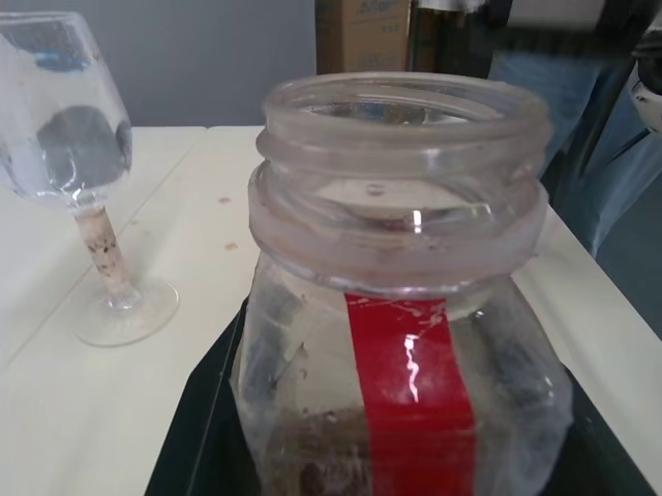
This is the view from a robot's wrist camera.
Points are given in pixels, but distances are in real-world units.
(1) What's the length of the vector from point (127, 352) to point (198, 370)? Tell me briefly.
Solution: Close to 8.4 in.
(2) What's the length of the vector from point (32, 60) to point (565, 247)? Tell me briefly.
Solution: Close to 13.8 in.
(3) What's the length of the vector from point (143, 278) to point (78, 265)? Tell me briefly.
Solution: Close to 2.5 in.
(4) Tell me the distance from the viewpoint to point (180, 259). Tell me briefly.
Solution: 12.9 in from the camera.
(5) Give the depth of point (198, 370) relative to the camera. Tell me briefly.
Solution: Around 2.8 in.
